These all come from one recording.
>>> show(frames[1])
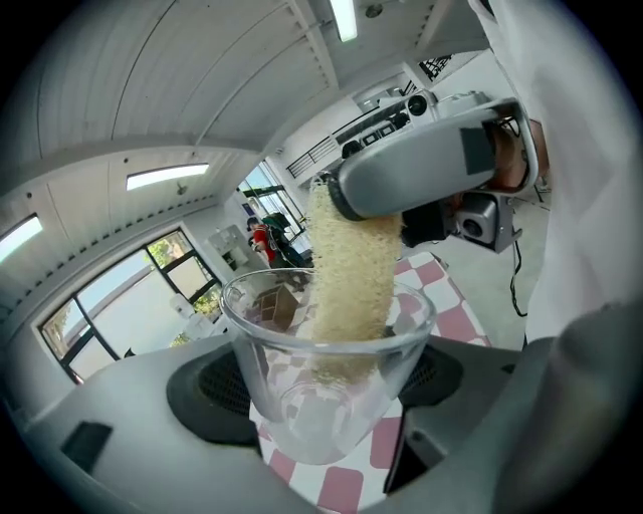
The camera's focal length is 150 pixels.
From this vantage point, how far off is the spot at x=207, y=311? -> about 2.76 meters
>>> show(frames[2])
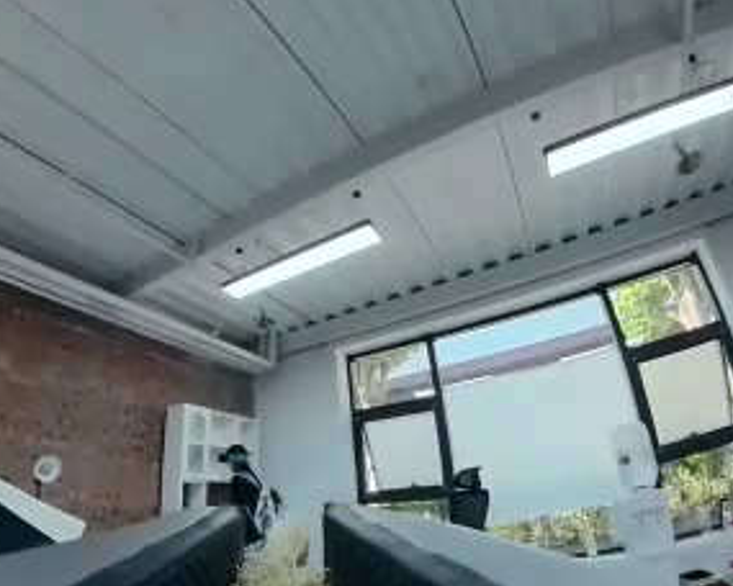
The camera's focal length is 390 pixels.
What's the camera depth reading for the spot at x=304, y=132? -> about 2.07 meters
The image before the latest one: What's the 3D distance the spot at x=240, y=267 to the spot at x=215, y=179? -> about 2.14 meters
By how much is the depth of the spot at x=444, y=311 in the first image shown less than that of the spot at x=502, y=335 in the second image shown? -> 3.47 meters
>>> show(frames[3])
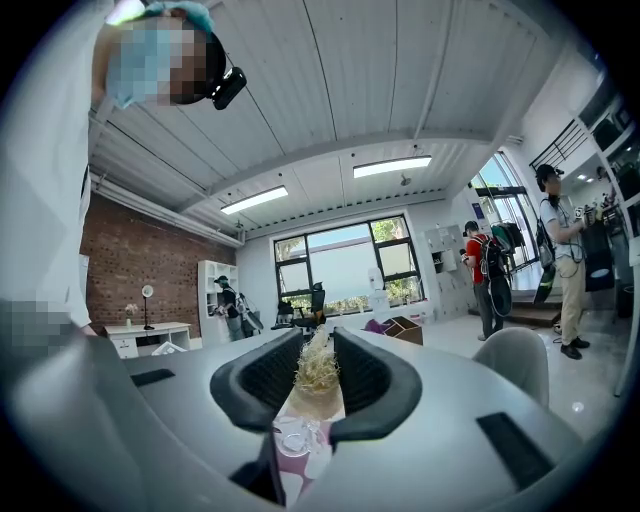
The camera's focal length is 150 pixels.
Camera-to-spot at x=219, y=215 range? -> about 3.00 meters
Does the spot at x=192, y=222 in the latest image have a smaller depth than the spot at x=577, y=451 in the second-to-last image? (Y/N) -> Y
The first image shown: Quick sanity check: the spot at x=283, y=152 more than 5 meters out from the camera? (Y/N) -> Y
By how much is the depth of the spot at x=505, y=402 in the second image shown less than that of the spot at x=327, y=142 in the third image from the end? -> 3.30 meters
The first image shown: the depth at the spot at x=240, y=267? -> about 3.12 meters
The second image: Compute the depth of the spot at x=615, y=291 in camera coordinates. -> about 3.41 meters
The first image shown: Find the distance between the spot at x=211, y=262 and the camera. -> about 3.02 meters
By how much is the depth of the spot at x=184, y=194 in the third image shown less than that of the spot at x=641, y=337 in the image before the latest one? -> 1.08 meters
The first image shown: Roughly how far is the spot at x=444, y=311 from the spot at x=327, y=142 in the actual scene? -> about 8.94 meters
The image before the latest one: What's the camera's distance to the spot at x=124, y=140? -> about 1.84 meters
